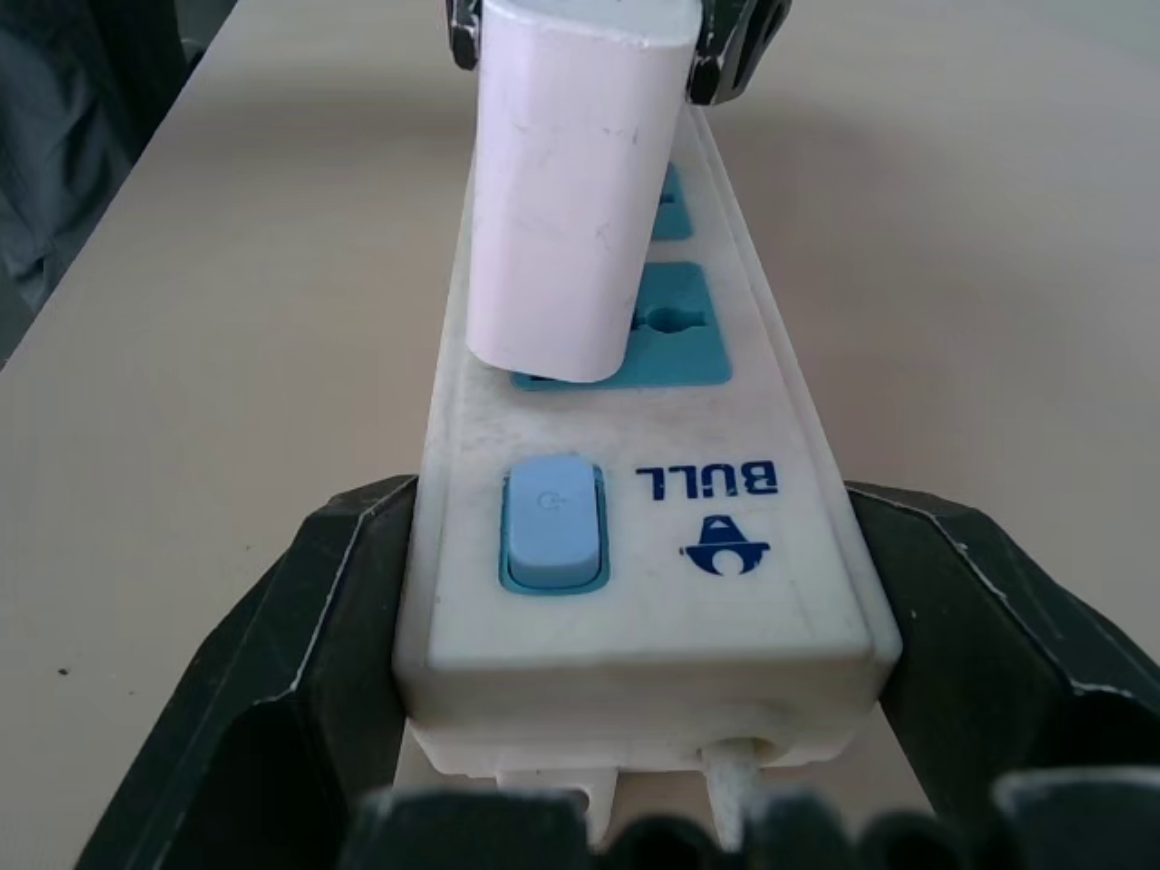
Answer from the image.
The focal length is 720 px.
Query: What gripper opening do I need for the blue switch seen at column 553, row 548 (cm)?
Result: 1.1 centimetres
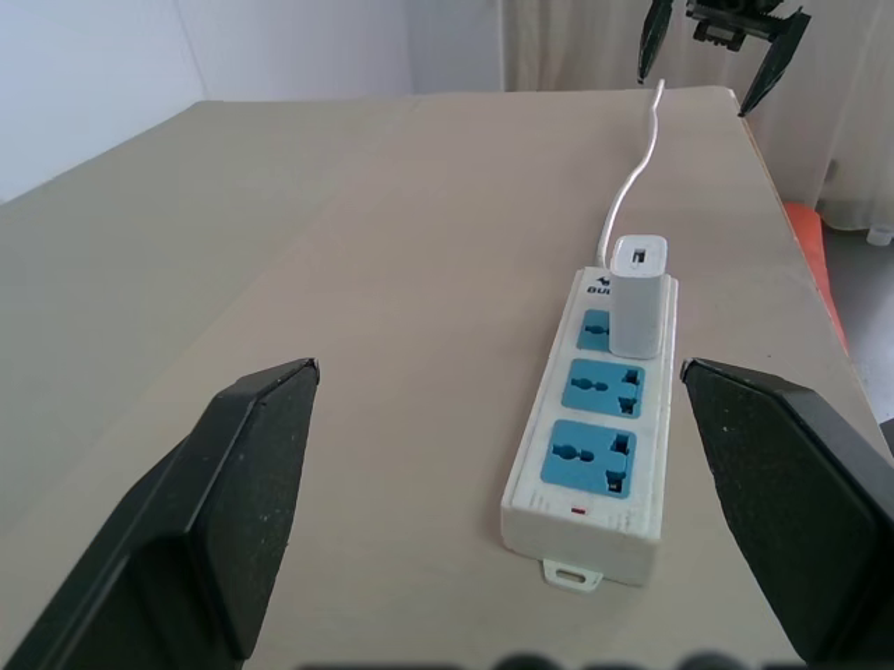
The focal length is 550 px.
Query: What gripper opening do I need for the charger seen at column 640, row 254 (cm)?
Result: 2.1 centimetres
